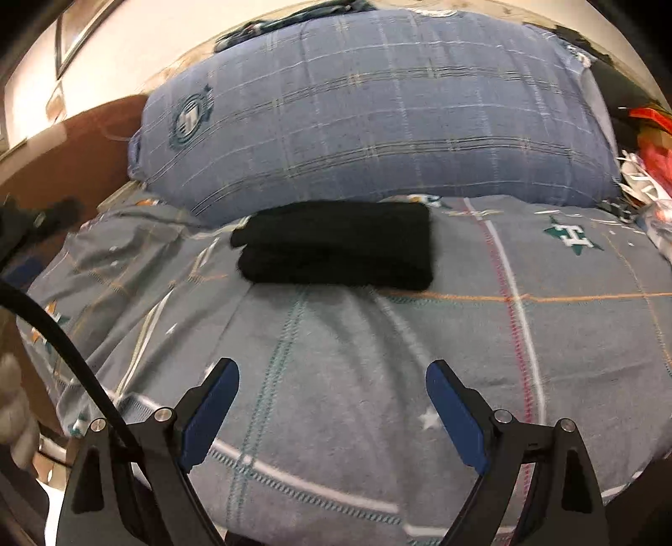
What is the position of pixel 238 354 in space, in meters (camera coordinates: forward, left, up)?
(0.231, 0.090, -0.062)

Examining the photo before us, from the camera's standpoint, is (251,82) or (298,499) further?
(251,82)

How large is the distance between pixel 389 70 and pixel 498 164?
0.891 ft

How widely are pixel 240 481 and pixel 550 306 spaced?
31.7cm

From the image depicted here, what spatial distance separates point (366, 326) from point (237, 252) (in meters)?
0.26

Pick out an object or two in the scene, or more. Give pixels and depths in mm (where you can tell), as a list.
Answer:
- grey patterned bedsheet (377, 356): 198 mm
- black cable (62, 349)
- big blue plaid pillow (377, 109): 386 mm

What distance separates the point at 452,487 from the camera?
0.12m

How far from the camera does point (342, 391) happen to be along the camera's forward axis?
18.5 centimetres

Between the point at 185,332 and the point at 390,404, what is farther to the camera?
the point at 185,332

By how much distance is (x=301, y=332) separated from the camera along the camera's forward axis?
23.2 cm

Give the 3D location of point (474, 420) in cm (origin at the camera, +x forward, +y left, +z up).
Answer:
(6.6, -4.6, -4.2)

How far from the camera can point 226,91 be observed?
0.41 metres

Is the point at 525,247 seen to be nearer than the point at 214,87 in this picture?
Yes

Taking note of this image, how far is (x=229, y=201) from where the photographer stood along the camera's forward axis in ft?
1.70

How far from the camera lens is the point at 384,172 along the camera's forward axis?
1.436ft

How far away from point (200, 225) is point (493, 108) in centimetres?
68.9

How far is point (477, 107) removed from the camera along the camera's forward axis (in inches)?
13.24

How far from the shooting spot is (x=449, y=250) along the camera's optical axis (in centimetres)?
27.5
